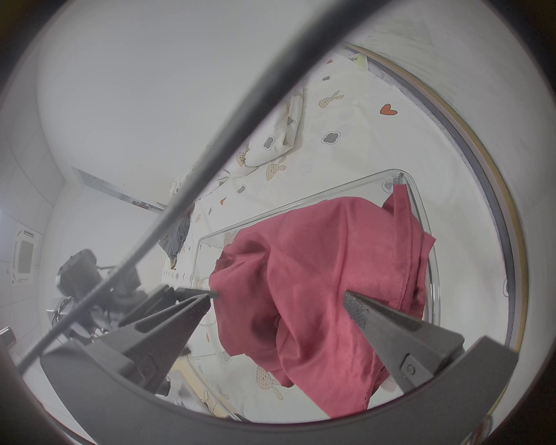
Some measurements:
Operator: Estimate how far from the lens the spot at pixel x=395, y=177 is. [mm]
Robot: 190
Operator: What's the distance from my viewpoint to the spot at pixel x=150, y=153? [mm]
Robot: 1131
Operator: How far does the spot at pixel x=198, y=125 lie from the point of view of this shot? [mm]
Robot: 933
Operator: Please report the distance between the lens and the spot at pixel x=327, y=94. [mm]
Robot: 370
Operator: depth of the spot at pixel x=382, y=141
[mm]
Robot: 220
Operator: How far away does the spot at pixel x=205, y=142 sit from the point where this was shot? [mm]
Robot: 1086
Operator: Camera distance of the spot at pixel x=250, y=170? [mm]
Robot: 501
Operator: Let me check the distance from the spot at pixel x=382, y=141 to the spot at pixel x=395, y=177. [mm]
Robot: 85
